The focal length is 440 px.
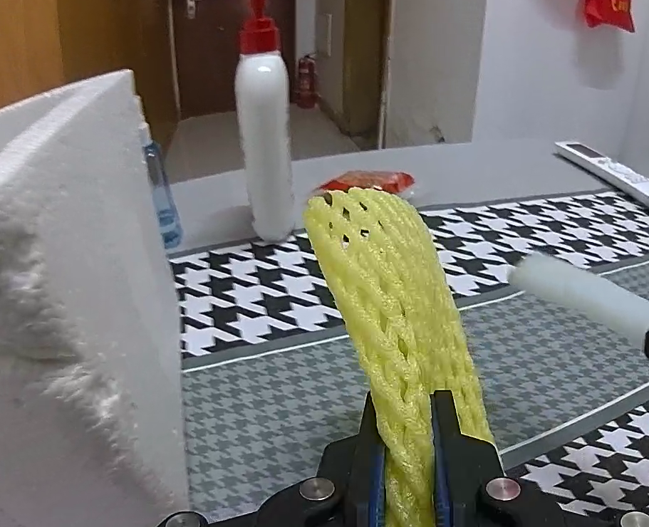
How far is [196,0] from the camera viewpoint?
9.999 ft

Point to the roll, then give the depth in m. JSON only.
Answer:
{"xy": [583, 294], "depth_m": 0.144}

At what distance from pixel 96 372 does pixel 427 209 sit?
32.4cm

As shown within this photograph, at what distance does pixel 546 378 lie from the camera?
8.60 inches

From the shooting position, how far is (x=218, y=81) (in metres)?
3.480

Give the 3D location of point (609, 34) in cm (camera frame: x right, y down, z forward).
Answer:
(98.7, -87.5, 119.5)

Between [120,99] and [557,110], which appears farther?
[557,110]

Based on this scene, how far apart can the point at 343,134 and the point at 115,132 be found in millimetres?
2857

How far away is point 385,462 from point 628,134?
194.3cm

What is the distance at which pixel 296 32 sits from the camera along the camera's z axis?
3392mm

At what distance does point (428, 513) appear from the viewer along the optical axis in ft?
0.301

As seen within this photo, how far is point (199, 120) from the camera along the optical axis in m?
3.466

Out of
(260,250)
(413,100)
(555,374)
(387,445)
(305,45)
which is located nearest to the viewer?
(387,445)

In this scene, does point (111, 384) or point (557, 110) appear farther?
point (557, 110)

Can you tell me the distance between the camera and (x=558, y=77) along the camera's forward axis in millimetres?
1272

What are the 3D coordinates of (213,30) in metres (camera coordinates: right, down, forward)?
(-1.003, -1.925, 3.230)

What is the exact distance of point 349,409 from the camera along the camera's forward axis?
0.712ft

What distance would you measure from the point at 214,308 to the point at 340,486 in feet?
0.739

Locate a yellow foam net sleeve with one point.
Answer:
[397, 308]
